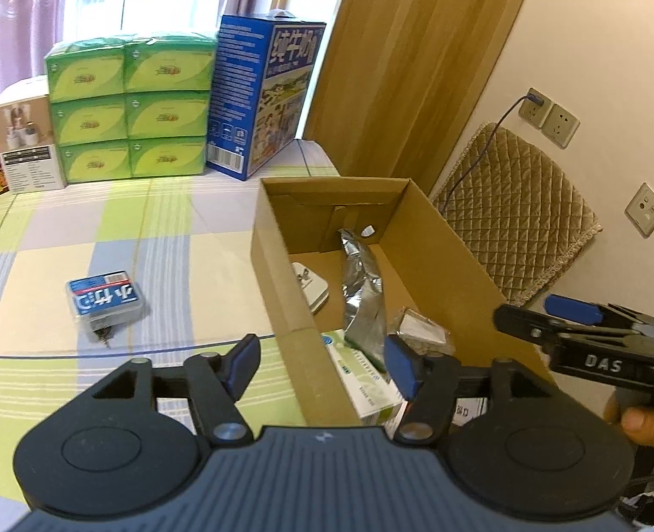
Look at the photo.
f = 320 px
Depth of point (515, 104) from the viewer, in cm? 63.1 centimetres.
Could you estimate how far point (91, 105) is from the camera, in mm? 326 millimetres.
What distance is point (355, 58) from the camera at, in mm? 562 millimetres.
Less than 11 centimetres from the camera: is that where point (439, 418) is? Yes.
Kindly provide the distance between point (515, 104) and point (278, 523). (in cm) 89.2 centimetres.
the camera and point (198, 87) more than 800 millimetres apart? No.
